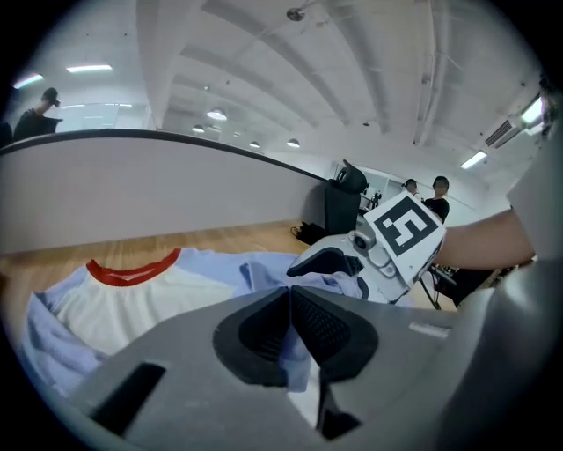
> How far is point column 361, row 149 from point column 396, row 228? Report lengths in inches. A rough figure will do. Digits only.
218
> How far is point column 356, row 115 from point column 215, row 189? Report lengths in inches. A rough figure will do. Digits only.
202
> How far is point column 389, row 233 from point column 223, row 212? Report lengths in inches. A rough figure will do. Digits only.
16
